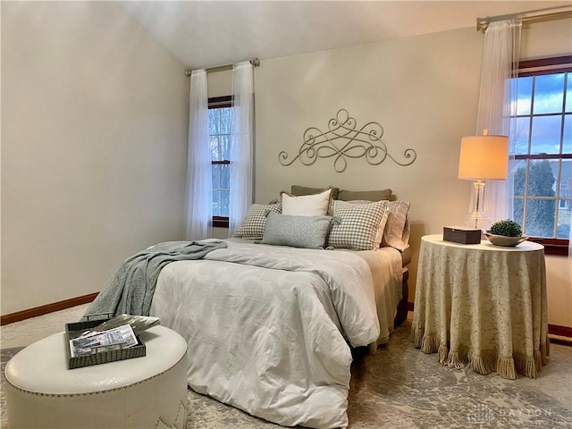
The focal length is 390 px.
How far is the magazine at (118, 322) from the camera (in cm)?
172.9
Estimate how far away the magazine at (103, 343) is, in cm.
153.9
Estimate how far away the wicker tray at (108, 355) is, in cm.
147.9
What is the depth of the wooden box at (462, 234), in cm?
249.4
